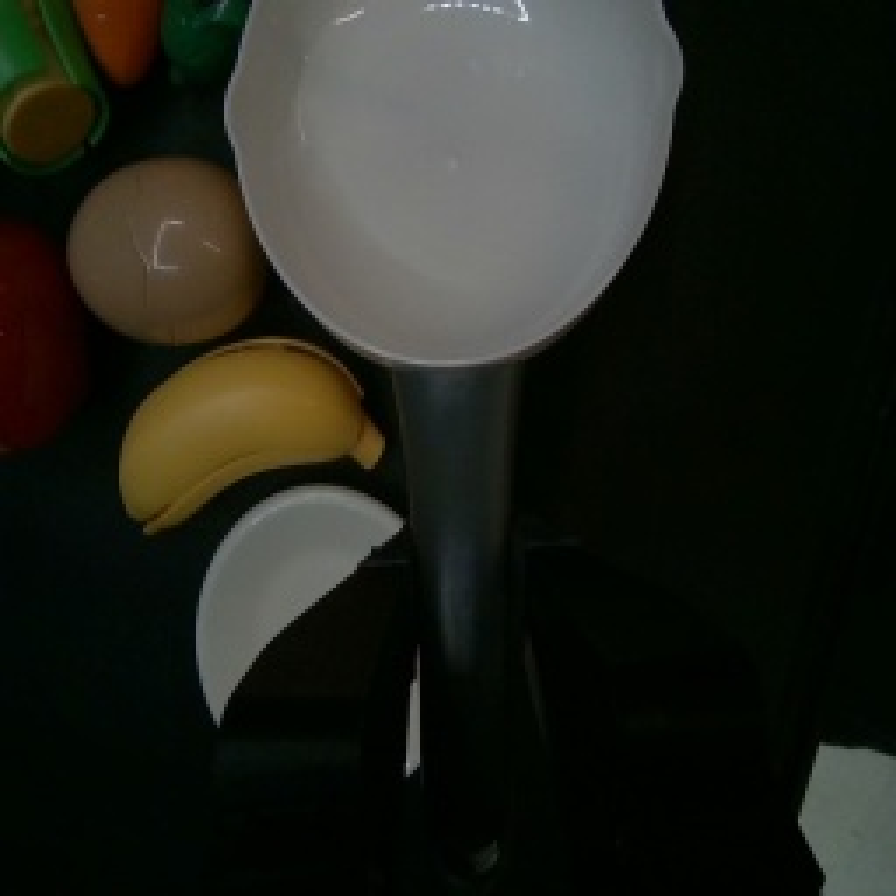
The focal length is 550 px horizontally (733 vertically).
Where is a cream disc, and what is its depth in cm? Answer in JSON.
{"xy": [281, 600], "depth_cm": 20.3}
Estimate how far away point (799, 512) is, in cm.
19.9
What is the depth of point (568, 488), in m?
0.200
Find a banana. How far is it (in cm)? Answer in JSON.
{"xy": [250, 432], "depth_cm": 17.7}
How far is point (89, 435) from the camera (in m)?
0.202
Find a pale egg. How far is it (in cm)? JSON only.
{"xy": [159, 250], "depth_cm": 16.0}
